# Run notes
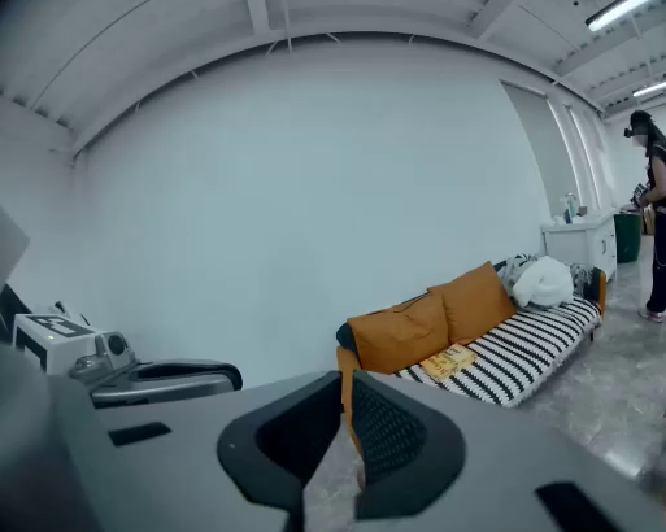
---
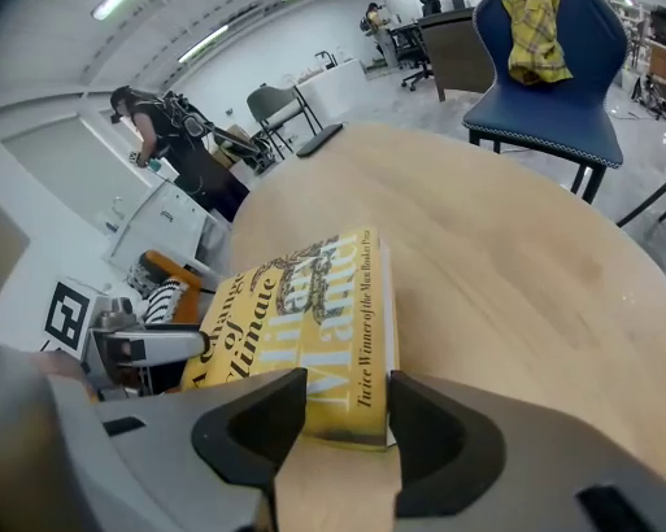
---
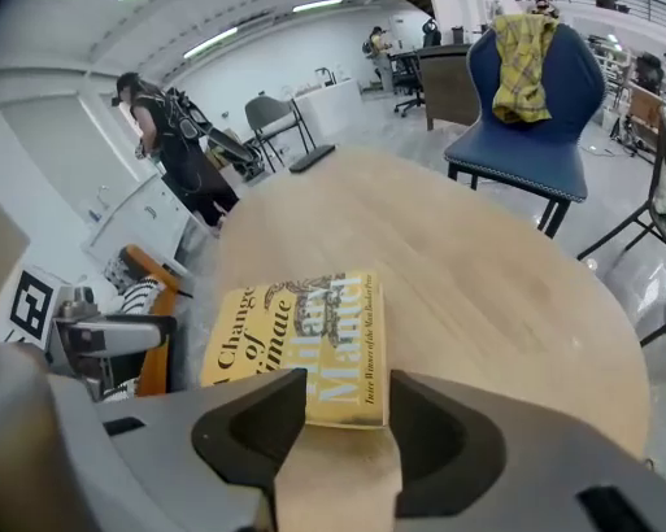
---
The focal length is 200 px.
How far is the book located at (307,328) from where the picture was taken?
The depth is 20.4 cm.
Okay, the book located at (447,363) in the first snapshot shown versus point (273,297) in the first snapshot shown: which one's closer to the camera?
The book located at (447,363) in the first snapshot shown, by the look of it.
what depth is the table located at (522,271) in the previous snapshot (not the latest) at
That's 13.2 cm.
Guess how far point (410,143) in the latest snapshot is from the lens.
The depth is 148.2 cm.
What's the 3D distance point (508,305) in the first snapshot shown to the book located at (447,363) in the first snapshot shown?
My estimate is 58.4 cm.
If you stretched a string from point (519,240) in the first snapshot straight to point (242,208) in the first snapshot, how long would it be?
Best guess: 196.5 cm.
